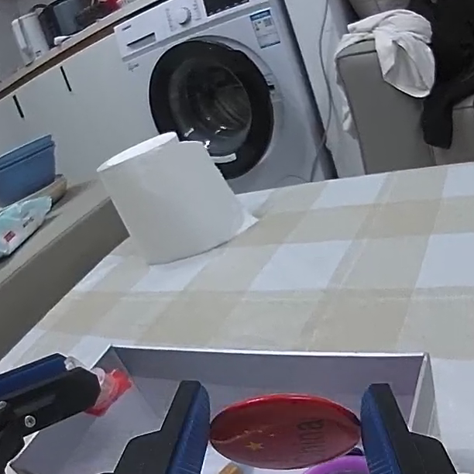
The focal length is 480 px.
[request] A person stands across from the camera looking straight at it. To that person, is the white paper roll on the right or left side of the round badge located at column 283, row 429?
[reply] right
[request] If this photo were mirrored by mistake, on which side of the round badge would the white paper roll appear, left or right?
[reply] right
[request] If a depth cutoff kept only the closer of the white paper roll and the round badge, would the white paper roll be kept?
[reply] no
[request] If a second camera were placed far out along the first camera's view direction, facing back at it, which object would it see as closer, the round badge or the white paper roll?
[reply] the white paper roll
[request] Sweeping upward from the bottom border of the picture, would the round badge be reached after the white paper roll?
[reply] no
